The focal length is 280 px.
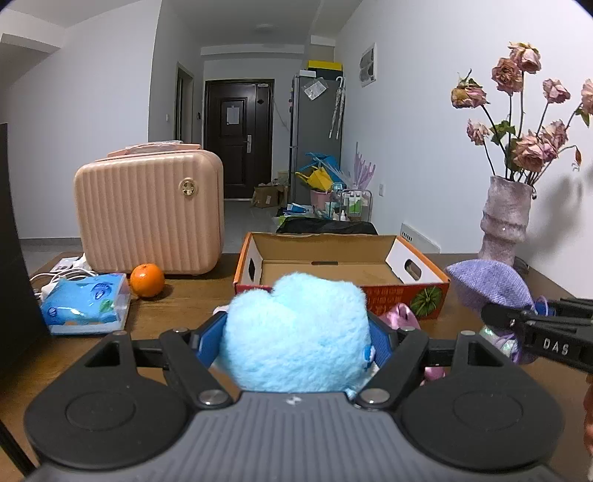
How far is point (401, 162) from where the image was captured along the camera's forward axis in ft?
5.219

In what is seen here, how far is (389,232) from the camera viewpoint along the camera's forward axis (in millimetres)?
1799

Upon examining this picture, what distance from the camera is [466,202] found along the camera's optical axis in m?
0.999

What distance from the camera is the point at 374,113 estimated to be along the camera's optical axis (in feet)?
6.375

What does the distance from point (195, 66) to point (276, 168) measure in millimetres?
2274

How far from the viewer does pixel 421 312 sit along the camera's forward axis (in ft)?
1.326

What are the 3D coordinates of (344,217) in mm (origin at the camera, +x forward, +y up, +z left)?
(2115, 237, -375)

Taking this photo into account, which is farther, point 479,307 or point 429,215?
point 429,215

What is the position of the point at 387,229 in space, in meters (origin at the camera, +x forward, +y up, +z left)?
(1.833, 0.127, -0.628)

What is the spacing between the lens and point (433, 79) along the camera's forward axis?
1.101 meters

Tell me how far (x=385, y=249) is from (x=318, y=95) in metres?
2.684

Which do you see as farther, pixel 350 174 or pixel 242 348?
pixel 350 174

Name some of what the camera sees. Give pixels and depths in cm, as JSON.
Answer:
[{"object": "pink suitcase", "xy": [148, 215], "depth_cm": 45.2}, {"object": "pink satin bow", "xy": [404, 314], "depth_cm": 29.2}, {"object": "open cardboard box", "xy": [333, 267], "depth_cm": 59.4}, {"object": "pouch", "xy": [489, 286], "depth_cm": 18.8}, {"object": "blue tissue pack", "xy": [86, 300], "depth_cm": 31.7}, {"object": "fluffy light-blue plush", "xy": [297, 333], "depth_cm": 11.6}]

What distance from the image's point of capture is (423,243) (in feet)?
4.416

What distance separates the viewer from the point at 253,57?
3857 millimetres

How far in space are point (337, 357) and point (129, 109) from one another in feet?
9.682

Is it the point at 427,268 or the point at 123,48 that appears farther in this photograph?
the point at 123,48

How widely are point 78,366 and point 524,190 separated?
0.762 meters
